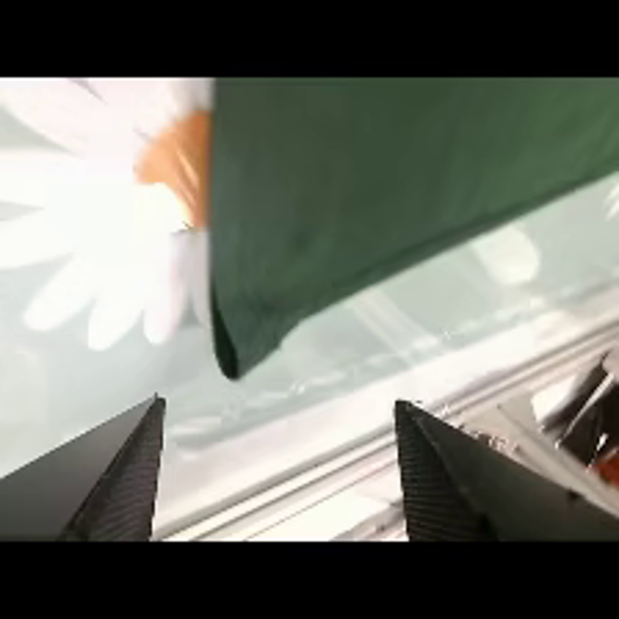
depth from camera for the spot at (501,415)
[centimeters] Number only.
42.7

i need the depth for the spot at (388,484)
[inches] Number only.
17.3

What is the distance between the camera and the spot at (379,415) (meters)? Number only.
0.362

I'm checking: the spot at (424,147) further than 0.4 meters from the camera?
no

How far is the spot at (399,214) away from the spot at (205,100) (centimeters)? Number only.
10.0

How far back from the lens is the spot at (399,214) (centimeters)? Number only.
24.4

